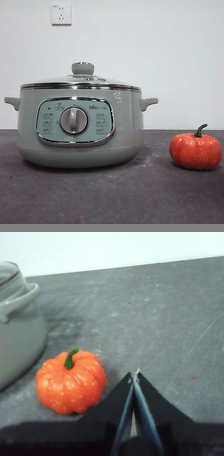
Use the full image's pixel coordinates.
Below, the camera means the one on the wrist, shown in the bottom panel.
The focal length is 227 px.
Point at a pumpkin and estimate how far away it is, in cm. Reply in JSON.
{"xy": [71, 382], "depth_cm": 25.3}
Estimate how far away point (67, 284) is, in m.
0.699
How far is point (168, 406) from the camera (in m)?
0.090
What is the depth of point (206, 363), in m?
0.311
